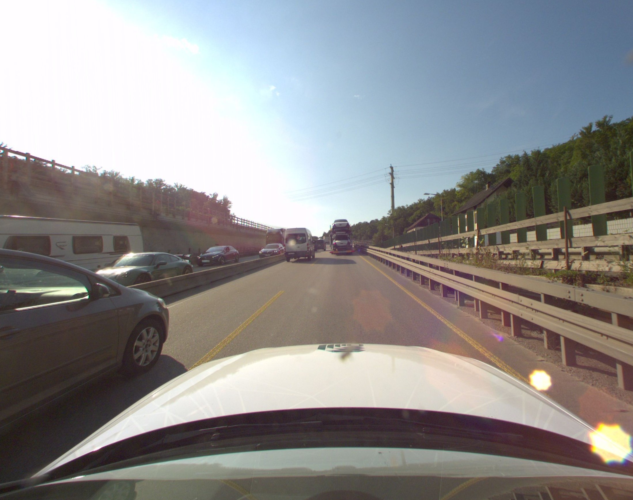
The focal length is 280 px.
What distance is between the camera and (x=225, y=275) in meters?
12.8

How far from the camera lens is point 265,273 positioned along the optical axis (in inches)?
563

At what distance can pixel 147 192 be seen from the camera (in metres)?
23.2

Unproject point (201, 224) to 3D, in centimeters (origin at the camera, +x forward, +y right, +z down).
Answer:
(3233, -1282, -284)

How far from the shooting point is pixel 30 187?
1469cm

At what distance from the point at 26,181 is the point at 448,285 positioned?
19.3 m

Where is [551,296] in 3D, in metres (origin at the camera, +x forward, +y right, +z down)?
(3.63, 3.22, 0.63)

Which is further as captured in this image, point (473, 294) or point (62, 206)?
point (62, 206)

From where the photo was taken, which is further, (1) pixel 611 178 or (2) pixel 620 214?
(2) pixel 620 214

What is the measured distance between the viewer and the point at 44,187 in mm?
15529

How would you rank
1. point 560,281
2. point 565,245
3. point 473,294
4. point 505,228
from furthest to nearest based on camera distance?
1. point 505,228
2. point 473,294
3. point 565,245
4. point 560,281

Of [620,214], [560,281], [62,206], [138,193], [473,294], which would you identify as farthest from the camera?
[138,193]

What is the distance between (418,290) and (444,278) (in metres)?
1.31

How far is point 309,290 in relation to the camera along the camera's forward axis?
8560 millimetres

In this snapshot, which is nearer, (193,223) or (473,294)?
(473,294)

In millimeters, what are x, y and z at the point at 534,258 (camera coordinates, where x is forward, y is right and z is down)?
(4924, 4075, 164)

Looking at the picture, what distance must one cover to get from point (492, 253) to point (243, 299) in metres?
6.36

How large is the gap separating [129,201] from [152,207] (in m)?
2.58

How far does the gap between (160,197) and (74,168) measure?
7624mm

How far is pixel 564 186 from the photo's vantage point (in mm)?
4817

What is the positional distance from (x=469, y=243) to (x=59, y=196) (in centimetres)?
2062

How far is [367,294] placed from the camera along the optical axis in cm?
773

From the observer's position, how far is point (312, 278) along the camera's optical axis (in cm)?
1156
